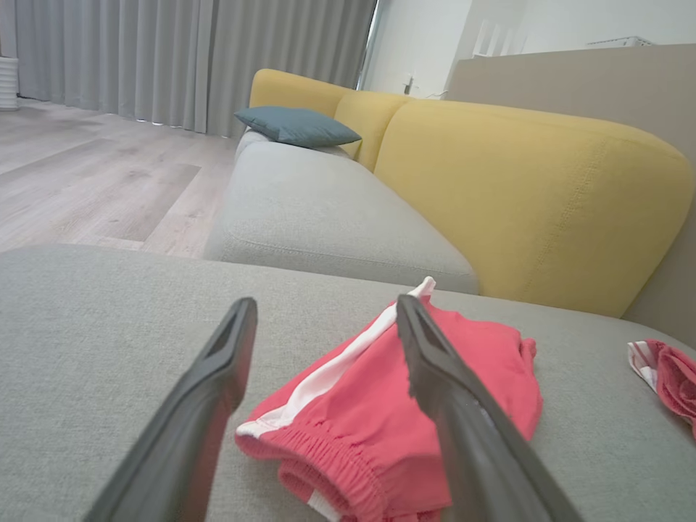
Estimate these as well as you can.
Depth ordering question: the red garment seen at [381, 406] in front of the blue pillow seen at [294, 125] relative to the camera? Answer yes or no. Yes.
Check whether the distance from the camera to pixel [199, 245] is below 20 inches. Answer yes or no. No.
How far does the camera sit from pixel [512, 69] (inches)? 53.8 inches.
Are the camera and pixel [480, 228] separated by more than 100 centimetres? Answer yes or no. No.
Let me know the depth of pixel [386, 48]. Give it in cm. 286.1 centimetres.
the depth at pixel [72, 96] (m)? 3.048 metres.
